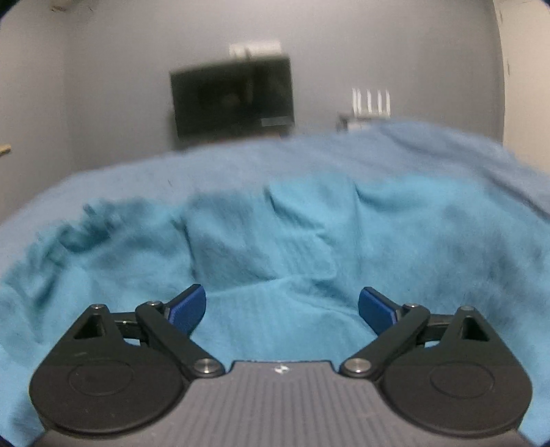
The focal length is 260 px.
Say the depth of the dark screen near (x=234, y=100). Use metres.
1.56 m
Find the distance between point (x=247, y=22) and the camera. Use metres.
1.45 m
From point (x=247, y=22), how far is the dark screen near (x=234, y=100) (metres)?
0.69 m
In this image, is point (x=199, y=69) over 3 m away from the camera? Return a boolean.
False
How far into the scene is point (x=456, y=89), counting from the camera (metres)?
1.60 m
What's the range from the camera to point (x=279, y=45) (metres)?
1.54 m
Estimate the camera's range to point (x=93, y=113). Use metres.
1.68 m
